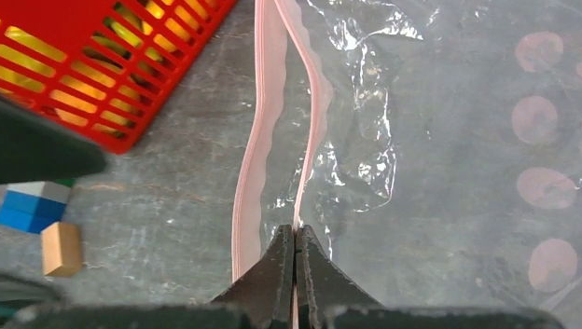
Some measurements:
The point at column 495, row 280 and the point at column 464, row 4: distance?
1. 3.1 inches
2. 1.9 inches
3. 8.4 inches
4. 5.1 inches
3
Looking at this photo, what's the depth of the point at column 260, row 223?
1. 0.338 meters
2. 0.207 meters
1
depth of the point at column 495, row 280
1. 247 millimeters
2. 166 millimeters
1
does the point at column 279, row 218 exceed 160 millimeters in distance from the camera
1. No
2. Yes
2
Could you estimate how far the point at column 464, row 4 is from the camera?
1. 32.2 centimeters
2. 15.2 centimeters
1
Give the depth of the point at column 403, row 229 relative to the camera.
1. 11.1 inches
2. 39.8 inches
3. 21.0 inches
1
